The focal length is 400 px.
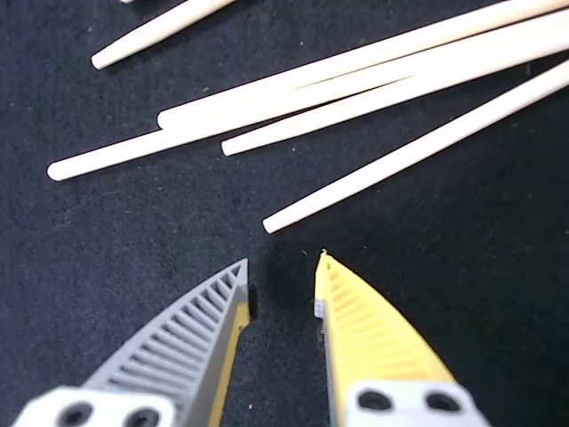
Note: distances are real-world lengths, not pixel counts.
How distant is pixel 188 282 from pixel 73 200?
0.05 m

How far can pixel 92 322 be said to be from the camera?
0.14 metres

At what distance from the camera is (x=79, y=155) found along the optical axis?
134mm

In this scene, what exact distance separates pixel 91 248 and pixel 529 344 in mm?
141

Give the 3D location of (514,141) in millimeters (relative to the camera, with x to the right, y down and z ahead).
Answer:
(68, -19, 115)

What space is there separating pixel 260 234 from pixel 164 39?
0.222 feet

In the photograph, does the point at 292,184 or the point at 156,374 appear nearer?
the point at 156,374

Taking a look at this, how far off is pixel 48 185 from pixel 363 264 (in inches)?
4.22

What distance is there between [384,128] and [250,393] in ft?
0.31

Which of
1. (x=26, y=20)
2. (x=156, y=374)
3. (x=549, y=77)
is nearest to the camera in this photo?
(x=156, y=374)

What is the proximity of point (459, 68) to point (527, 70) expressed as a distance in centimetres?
2.0

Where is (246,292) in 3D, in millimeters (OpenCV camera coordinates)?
(-8, 23, 112)

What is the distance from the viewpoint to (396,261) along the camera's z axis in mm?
123

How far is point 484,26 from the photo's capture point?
11.1cm

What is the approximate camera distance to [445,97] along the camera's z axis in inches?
4.60

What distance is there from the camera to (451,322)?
12.3 cm

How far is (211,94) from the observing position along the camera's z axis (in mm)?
126

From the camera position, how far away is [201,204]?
0.13 meters

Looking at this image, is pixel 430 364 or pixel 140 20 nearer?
pixel 430 364

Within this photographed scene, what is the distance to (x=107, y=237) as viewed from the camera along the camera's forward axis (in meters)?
0.14

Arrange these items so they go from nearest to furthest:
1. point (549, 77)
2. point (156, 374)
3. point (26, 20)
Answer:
point (156, 374)
point (549, 77)
point (26, 20)

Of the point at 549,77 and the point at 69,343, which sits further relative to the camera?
the point at 69,343

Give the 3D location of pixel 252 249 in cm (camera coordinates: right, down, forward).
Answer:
(-0.7, 1.3, 12.9)
